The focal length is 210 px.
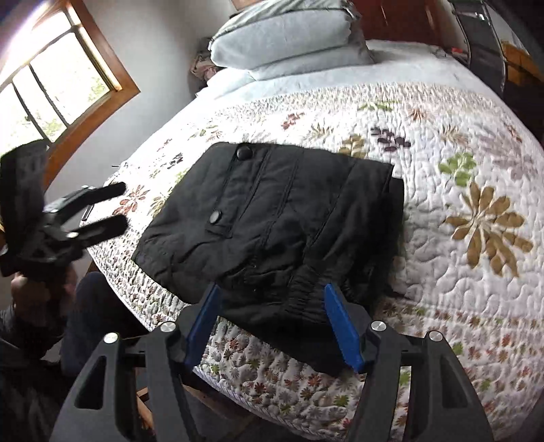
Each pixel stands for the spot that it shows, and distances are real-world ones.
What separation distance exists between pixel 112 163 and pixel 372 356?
181.1cm

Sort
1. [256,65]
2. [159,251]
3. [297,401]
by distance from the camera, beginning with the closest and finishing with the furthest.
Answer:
1. [297,401]
2. [159,251]
3. [256,65]

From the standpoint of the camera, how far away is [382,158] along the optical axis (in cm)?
28.6

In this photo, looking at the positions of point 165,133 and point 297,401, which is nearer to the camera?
point 297,401

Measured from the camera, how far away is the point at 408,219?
0.705 ft

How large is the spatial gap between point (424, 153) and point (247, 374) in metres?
0.405

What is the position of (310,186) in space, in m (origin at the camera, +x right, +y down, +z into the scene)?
(0.038, -0.044, 0.194)

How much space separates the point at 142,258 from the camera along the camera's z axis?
0.241 meters

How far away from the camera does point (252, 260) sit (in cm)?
17.9

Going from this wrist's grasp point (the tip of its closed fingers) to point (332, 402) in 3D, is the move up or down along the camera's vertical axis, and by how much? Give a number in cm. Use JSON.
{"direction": "down", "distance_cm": 12.3}

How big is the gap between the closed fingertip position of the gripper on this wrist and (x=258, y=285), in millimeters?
44

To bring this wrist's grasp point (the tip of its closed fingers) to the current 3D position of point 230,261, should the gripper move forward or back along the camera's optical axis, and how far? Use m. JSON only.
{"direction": "forward", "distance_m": 0.054}

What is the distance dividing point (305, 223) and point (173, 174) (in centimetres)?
45.0

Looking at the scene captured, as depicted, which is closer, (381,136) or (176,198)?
(176,198)

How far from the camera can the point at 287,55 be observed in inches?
27.94

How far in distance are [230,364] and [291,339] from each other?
0.341 ft

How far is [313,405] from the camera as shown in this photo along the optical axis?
0.150 meters

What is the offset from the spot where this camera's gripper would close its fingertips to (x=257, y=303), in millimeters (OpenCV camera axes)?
(-12, 23, 40)

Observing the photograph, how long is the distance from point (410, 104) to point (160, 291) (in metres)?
0.636

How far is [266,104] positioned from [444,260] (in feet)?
2.180

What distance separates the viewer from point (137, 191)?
53.6cm

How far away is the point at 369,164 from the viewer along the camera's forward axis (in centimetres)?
18.6

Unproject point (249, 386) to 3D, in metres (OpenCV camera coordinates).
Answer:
(-0.024, 0.173, 0.188)

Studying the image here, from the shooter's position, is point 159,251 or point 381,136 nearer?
point 159,251

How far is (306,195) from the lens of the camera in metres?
0.192

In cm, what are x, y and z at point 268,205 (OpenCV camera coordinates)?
(-0.2, -2.6, 20.4)

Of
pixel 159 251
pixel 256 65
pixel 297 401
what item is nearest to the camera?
pixel 297 401
